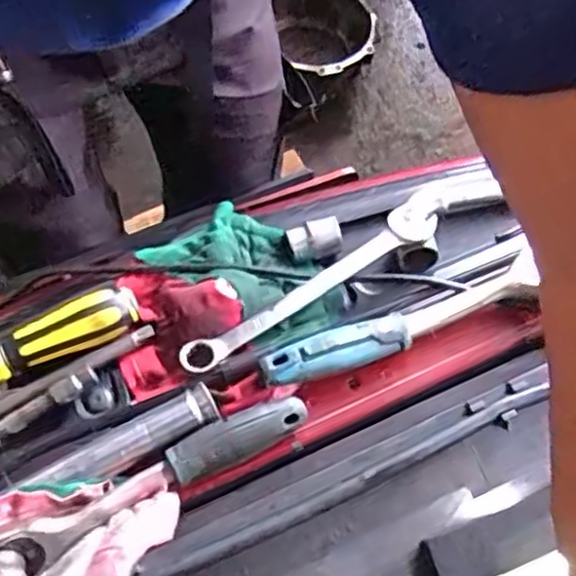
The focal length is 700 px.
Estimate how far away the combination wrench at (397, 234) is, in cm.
49.4
